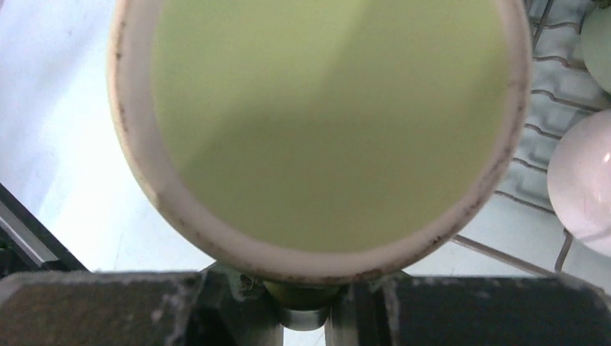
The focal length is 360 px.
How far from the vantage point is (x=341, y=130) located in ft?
0.220

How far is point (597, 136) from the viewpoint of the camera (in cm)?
23.3

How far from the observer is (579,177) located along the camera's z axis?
0.765 feet

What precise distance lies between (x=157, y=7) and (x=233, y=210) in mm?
41

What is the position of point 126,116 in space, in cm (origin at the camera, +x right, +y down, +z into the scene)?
(-3.3, -1.1, 6.6)

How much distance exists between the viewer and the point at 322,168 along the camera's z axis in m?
0.066

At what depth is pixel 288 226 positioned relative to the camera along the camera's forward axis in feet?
0.215

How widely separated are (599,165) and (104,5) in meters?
0.563

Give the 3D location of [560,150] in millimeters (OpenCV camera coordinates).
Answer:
(187, -17, 257)

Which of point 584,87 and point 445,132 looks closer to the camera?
point 445,132

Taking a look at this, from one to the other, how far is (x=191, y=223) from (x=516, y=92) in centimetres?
6.8

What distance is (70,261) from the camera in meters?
0.450

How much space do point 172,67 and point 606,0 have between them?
0.340 metres

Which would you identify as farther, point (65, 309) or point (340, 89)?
point (340, 89)

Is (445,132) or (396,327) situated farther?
(445,132)

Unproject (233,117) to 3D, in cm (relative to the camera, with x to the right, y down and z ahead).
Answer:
(-1.3, -1.0, 6.7)

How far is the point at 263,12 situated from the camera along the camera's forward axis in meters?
0.067

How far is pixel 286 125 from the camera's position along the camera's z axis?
6.7 centimetres

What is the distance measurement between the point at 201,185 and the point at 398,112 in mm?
40

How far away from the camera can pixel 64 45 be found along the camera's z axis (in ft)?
1.608

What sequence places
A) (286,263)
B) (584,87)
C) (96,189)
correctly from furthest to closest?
1. (96,189)
2. (584,87)
3. (286,263)

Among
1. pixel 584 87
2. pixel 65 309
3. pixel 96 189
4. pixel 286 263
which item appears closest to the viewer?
pixel 65 309
